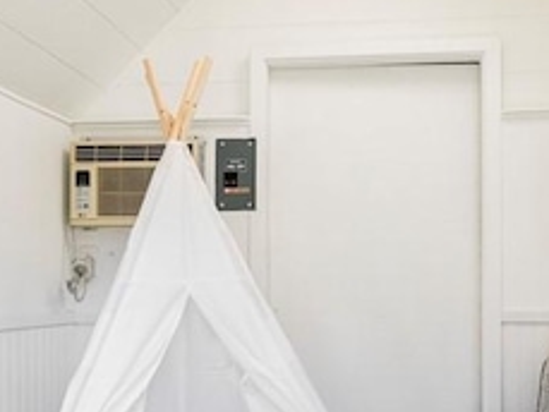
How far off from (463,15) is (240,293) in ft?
4.68

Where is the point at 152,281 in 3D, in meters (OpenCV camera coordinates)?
(-0.36, 0.23, 1.94)

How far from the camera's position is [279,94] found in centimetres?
271

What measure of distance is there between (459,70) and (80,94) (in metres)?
1.50

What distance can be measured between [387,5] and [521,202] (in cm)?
93

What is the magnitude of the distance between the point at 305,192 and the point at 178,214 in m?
0.76

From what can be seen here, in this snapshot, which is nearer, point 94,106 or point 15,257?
point 15,257

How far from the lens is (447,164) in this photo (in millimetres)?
2589

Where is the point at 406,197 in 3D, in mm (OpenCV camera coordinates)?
(546, -26, 2598)

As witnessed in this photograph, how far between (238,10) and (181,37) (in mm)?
253

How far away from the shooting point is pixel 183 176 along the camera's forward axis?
207cm

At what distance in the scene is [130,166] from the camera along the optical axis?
2586 mm

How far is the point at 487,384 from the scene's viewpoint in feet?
7.73

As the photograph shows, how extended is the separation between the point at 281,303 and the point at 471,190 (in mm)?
893

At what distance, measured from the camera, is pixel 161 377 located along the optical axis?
238 cm

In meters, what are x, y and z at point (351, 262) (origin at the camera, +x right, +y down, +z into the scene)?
(0.32, 0.24, 2.60)

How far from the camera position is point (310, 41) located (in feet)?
8.66

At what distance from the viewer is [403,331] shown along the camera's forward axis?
2527mm

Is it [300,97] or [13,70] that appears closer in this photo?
[13,70]

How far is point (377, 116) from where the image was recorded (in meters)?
2.66
